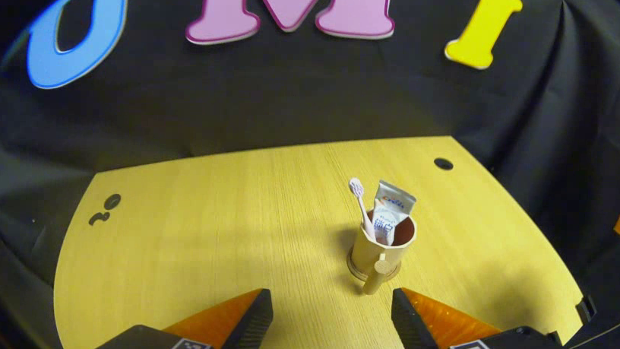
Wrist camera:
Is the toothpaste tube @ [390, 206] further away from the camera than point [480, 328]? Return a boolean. true
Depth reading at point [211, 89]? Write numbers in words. four hundred twenty-one millimetres
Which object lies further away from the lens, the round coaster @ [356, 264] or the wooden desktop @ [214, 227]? the wooden desktop
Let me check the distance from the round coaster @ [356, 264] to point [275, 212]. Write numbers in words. one hundred eighty-seven millimetres
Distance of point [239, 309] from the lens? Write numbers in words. one hundred twelve millimetres
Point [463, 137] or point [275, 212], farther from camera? point [463, 137]
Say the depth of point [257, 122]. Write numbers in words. five hundred seventeen millimetres
